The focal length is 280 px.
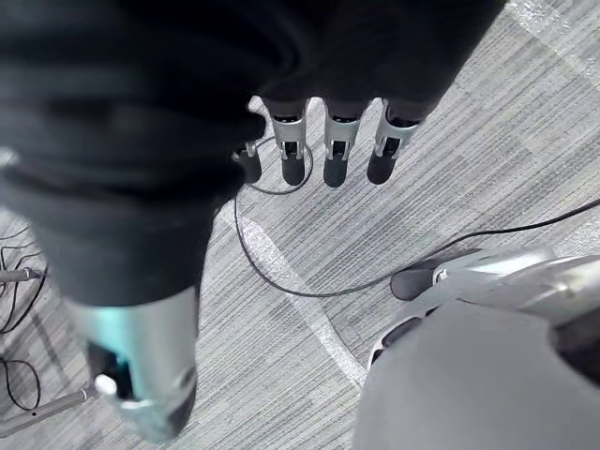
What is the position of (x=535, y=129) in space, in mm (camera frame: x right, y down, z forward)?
(441, -190, 506)

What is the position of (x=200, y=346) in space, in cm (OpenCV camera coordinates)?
(-23.2, 28.2, 71.8)

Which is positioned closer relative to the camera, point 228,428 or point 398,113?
point 398,113

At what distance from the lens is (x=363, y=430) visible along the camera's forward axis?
0.16 metres

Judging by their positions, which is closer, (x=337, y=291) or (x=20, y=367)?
(x=337, y=291)

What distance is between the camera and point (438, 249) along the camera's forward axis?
21.78 inches

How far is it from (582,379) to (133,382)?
5.37 inches

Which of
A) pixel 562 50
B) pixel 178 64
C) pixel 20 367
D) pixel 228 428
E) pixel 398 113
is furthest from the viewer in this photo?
pixel 20 367

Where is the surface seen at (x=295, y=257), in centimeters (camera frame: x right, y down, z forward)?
(1.0, 5.1, 64.7)

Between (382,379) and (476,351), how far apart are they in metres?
0.06

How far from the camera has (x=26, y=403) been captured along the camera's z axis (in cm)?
92.7

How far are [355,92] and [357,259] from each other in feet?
1.78

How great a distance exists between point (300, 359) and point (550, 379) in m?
0.59

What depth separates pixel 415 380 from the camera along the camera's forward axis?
0.464 ft

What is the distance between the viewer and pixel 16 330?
947mm

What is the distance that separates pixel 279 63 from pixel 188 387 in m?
0.09

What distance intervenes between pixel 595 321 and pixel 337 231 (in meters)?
0.51

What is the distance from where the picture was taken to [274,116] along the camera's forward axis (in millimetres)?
132

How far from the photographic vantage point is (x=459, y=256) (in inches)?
21.36

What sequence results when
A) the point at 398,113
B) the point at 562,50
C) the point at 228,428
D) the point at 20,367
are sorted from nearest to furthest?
the point at 398,113 → the point at 562,50 → the point at 228,428 → the point at 20,367

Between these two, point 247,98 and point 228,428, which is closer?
point 247,98

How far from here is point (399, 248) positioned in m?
0.58

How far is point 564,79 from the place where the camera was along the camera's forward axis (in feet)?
1.61
